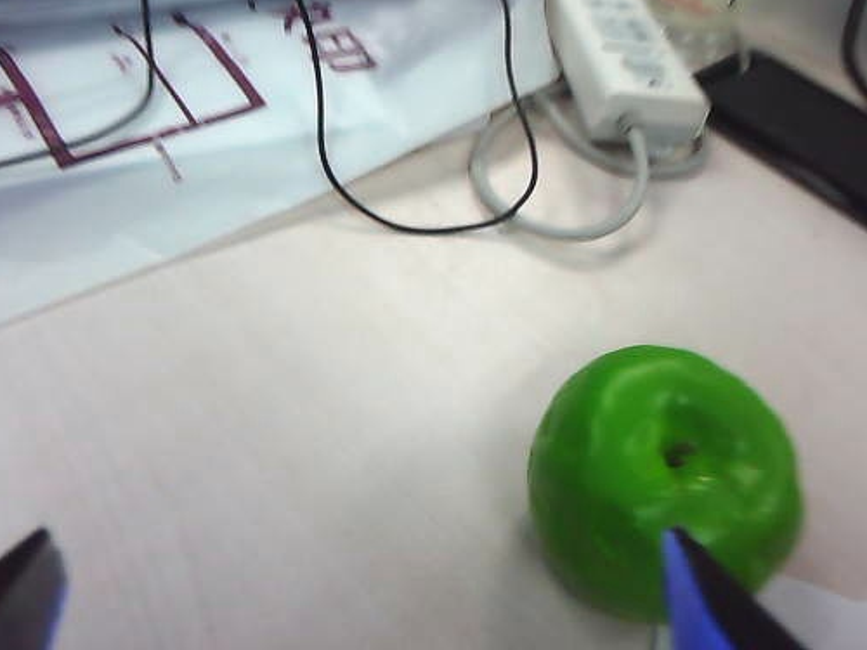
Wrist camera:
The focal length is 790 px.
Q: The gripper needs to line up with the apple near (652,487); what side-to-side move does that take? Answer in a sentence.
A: I need to move sideways to line up with the apple near (652,487), and the move is 0.066m right.
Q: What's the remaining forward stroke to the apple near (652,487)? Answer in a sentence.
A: Ignoring sideways offset, the apple near (652,487) is ahead of the fingertips along the tool axis by 0.085m.
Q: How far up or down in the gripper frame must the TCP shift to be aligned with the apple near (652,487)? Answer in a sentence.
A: In gripper coordinates, the vertical correction needed to align with the apple near (652,487) is 0.089m down.
